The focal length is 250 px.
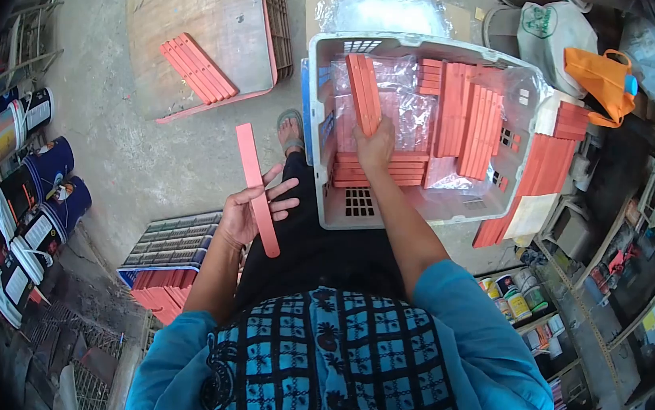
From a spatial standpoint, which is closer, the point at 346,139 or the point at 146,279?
the point at 346,139

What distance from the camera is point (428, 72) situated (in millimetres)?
433

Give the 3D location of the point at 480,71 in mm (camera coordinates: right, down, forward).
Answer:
(339, -296, 404)

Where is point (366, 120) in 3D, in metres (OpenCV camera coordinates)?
(0.075, -0.162, 0.443)

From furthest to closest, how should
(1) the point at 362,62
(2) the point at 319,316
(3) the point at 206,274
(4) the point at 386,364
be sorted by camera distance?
1. (1) the point at 362,62
2. (3) the point at 206,274
3. (2) the point at 319,316
4. (4) the point at 386,364

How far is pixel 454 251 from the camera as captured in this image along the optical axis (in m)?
1.302

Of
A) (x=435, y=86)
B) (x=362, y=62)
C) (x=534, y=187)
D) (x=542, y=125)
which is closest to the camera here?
(x=362, y=62)

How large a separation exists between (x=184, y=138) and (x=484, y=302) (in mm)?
1116

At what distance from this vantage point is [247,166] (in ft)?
1.198

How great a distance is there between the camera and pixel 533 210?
713mm

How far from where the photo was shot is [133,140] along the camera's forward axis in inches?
33.62

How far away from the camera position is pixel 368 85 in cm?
42.1

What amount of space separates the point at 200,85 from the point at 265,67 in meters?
0.169

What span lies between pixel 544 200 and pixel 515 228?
6.87 inches

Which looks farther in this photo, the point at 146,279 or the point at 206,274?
the point at 146,279

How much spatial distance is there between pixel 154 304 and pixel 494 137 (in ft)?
4.531

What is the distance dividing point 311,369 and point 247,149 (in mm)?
316

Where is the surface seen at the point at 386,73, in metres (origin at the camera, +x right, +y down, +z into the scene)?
(0.131, -0.296, 0.482)

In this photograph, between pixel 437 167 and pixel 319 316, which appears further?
pixel 437 167

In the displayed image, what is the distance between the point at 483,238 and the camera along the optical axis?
74.6 cm

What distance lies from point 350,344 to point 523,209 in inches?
34.35

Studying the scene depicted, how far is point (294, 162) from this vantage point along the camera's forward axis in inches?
33.11

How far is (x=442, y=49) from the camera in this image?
397mm
